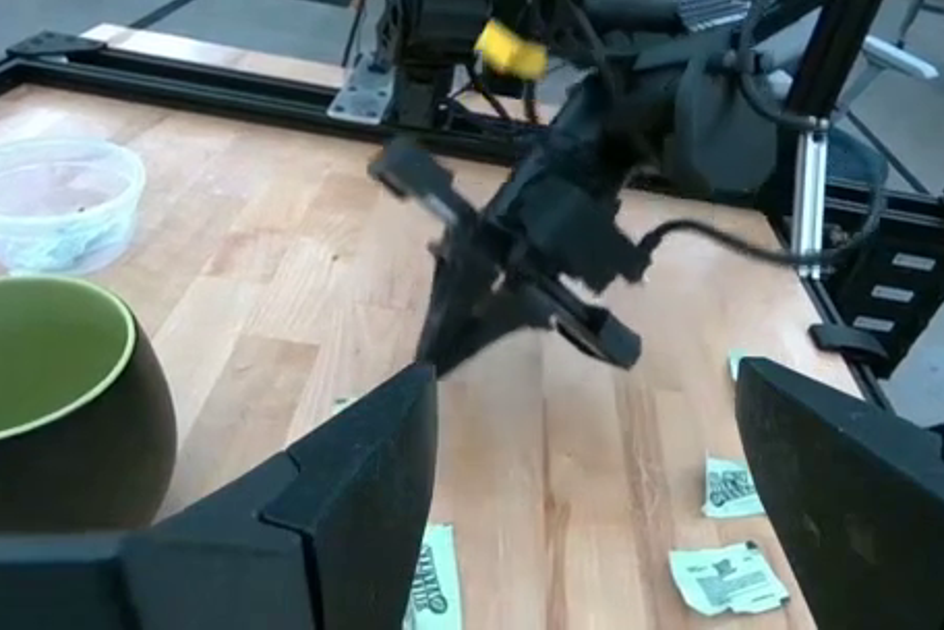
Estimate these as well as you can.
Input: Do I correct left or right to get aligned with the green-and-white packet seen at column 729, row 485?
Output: Right
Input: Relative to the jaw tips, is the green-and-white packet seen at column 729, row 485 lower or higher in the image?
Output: Lower
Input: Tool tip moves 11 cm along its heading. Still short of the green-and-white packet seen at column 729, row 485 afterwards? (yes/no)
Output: Yes
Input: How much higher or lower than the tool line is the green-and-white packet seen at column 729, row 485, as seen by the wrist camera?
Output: Down 19.0 cm
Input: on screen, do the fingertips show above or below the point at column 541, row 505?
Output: Above
